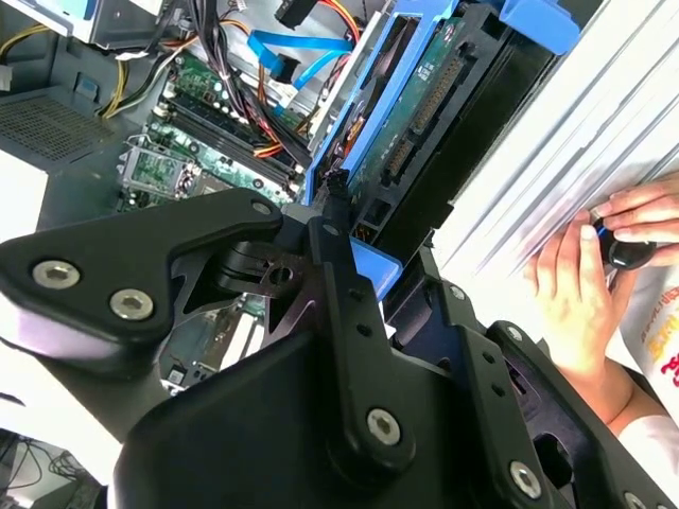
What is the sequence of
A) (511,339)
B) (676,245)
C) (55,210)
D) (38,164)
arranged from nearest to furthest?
(511,339)
(38,164)
(55,210)
(676,245)

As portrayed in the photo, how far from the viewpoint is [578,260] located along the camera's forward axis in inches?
17.31

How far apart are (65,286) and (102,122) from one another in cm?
41.8

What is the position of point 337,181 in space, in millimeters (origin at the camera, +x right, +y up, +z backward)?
(0, 25, -152)

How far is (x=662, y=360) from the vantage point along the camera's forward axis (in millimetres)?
600

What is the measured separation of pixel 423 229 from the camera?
13.3 centimetres

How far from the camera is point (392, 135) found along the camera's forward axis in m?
0.128

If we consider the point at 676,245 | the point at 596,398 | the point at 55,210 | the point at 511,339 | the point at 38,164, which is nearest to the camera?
the point at 511,339

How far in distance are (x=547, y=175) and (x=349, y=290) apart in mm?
429

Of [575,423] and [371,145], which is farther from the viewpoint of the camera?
[371,145]

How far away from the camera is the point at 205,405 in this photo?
61 millimetres

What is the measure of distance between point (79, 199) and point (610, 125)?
20.47 inches

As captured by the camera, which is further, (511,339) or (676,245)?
(676,245)

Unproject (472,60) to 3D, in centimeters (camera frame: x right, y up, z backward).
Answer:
(3.5, 5.0, -10.9)

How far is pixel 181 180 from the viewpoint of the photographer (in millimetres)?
453

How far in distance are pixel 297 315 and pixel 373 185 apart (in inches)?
2.10

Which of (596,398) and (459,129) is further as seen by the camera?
(596,398)

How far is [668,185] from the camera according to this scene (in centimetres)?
40.3

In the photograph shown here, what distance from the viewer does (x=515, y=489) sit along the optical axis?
0.064 meters

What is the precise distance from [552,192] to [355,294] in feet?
1.433

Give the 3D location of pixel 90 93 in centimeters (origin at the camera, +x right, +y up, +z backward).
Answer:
(-25.3, 16.3, -42.7)

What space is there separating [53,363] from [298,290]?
0.059m

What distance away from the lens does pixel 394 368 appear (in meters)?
0.077
